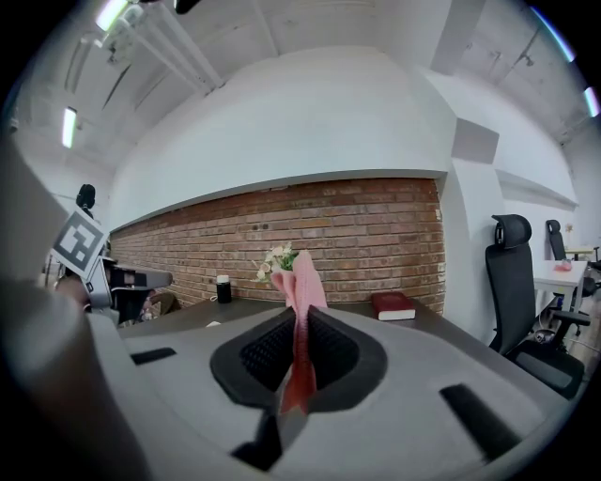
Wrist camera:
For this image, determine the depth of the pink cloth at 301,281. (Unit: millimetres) Estimated at 111 mm.
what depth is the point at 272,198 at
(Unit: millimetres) The depth is 842 mm.
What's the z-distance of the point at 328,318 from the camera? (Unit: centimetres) It's roughly 8.3 cm from the lens.
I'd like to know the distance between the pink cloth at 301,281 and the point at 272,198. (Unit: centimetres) They're about 80.0 cm apart.
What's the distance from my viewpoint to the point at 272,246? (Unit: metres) 0.814 m or so.
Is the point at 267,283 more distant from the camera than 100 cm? no
